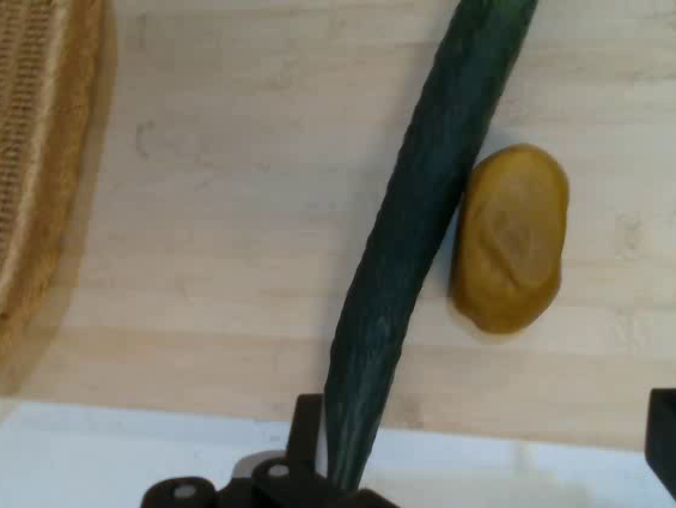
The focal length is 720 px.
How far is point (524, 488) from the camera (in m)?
0.382
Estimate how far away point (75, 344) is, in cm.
44.5
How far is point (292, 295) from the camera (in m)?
0.418
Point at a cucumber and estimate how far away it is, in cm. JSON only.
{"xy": [479, 50], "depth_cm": 36.6}
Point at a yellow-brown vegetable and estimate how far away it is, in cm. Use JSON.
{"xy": [512, 218], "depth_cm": 34.1}
